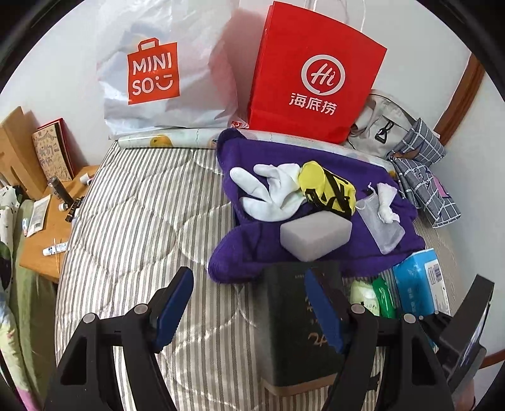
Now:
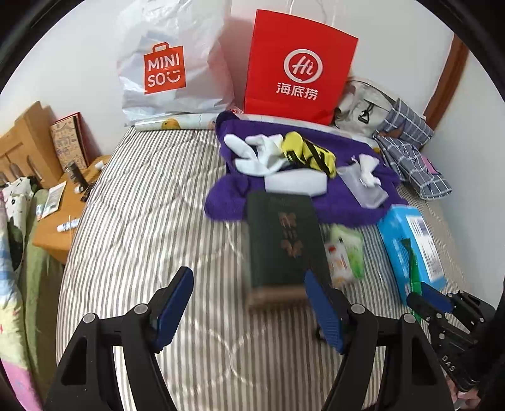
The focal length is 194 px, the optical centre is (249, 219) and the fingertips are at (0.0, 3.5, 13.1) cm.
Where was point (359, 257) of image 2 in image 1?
[377, 311]
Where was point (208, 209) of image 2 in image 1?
[215, 272]
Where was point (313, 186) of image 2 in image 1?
[337, 240]
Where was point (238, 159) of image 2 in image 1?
[246, 198]
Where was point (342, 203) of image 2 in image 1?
[363, 249]
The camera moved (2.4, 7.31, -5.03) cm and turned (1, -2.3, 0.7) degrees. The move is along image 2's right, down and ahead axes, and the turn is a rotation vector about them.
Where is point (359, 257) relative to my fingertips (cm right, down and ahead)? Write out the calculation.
Same point in image 1: (377, 311)
Lens distortion: too large to triangulate
Depth by eye: about 23.2 cm
Right of the camera: about 15.2 cm
Down from the camera: about 5.1 cm
Offset = (right, down, depth) - fingertips = (15.2, 5.1, 23.2) - (0.0, 3.5, 13.1) = (15.2, 1.6, 10.1) cm
Between the fingers? no
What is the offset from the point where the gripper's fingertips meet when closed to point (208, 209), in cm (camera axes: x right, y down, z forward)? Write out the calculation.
Same point in image 1: (215, 272)
Lens distortion: small
Corrected for the turn = (215, 272) rotated by (-1, 2.3, -0.7) degrees = (223, 276)
Parallax in y = 276 - 209 = 67 px
Pixels from centre = 276 - 219 = 57 px
Depth = (focal length * move down - pixels from centre * move ahead) / parallax = (194 * 7.31 - 57 * (-5.03)) / 67 = (1418.14 - (-286.71)) / 67 = 1704.85 / 67 = 25.4 cm
Right of the camera = (x - centre x) * depth / focal length = (208 - 249) * 25.4 / 194 = -5.4 cm
Down from the camera = (y - centre y) * depth / focal length = (209 - 219) * 25.4 / 194 = -1.3 cm
Offset = (right, down, depth) - fingertips = (-5.4, -1.3, 25.4) - (0.0, 3.5, 13.1) = (-5.4, -4.8, 12.3) cm
Between the fingers? no
